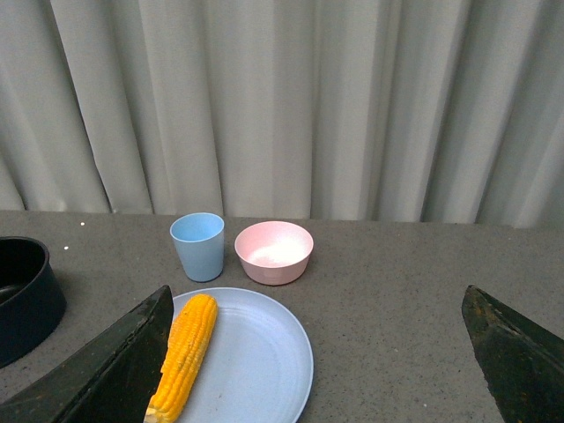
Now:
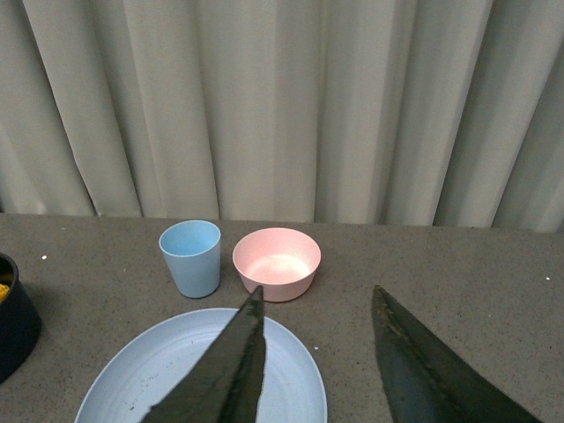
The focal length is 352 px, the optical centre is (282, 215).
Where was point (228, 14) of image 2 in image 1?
[232, 32]
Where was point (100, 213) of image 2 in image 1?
[115, 211]
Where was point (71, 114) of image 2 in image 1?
[93, 119]
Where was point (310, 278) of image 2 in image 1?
[304, 264]
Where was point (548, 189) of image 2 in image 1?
[524, 187]
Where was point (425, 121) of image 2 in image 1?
[409, 125]
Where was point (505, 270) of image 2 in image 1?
[482, 260]
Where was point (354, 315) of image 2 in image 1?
[343, 297]
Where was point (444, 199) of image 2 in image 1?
[430, 198]
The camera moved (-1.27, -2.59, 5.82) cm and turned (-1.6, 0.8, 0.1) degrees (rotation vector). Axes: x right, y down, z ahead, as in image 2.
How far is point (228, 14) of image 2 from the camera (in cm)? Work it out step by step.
Match in image 1: (232, 32)
Lens distortion: small
With the camera's turn undone = (232, 32) rotated by (1.6, -0.8, -0.1) degrees = (226, 19)
Shift in y = 19 − 14 = 5 px, too small to triangulate
Depth ≈ 46.1 cm
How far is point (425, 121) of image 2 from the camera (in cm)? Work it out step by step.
Match in image 1: (409, 125)
Lens distortion: small
With the camera's turn undone = (409, 125) rotated by (1.6, -0.8, -0.1) degrees = (404, 115)
Shift in x = 404 − 425 = -21 px
Pixels from centre = 404 − 282 = 122 px
Depth = (focal length × move right − pixels from centre × move ahead) / shift = (352 × (-1.27) − 122 × 5.82) / (-21) = (-447.04 − 710.04) / (-21) = -1157.08 / (-21) = 55.1 cm
